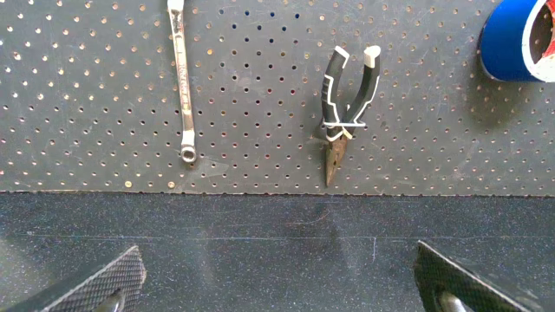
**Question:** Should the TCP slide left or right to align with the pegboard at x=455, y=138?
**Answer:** Right.

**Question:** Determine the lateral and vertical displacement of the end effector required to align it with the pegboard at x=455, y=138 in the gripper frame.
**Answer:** Right: 212 mm and down: 60 mm.

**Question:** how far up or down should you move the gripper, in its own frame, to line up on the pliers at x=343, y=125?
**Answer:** Down: 27 mm.

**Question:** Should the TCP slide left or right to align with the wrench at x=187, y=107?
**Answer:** Left.

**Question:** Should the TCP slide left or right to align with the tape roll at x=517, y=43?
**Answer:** Right.

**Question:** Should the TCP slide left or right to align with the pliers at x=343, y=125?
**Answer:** Right.

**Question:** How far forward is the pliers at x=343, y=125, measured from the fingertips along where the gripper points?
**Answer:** 211 mm.

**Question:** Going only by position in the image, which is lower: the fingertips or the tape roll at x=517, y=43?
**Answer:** The fingertips.

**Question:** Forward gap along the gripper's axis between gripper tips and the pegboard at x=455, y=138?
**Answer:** 264 mm.

